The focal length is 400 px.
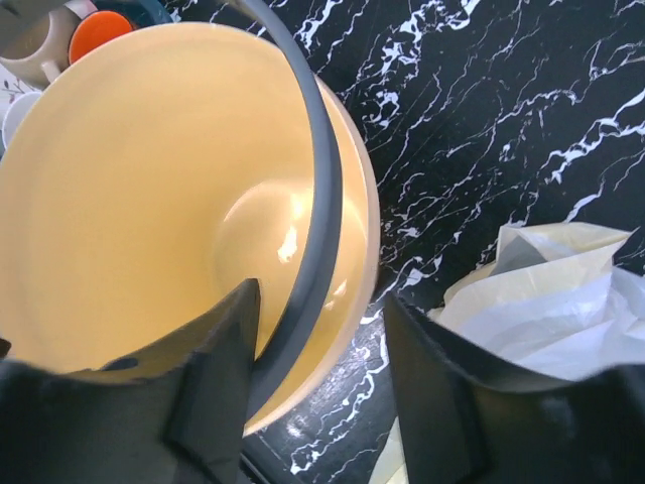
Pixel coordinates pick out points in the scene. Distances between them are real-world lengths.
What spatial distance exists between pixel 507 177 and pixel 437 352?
37.4 centimetres

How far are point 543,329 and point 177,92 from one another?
1.152 feet

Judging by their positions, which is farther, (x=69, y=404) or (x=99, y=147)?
(x=99, y=147)

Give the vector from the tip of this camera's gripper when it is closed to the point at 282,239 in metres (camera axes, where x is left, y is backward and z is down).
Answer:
(0.040, -0.232, -0.026)

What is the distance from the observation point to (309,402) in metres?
0.441

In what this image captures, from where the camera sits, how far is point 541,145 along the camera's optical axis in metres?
0.404

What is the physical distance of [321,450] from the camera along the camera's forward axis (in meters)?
0.435

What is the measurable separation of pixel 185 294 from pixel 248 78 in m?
0.204

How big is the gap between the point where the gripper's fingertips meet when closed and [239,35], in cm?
15.7

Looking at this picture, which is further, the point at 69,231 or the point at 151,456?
the point at 69,231

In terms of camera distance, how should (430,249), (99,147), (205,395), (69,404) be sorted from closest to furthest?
(69,404)
(205,395)
(99,147)
(430,249)

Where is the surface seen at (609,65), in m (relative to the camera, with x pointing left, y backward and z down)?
(-0.286, -0.395, -0.183)

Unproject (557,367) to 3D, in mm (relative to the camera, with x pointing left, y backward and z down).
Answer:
(-193, -327, 101)

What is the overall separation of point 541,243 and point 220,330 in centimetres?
32.7

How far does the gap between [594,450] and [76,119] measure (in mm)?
307

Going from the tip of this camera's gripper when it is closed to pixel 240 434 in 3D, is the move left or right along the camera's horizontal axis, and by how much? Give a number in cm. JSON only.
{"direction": "left", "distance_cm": 2.4}

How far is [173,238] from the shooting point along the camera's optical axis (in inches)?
14.01

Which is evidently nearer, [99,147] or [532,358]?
[99,147]

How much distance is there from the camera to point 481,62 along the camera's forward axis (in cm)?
42.1

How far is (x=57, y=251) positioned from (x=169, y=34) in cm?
16.6

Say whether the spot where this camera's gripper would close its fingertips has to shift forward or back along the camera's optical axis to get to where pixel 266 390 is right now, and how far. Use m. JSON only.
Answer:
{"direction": "back", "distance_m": 0.024}

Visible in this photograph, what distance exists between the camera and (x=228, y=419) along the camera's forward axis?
102 millimetres

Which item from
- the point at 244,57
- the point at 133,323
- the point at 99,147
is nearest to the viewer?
the point at 244,57

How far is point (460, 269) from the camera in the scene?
414 millimetres

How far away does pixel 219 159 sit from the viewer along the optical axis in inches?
13.54

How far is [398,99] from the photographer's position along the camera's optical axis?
1.437ft

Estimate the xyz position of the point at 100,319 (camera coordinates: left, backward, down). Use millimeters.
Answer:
(166, -287, 53)
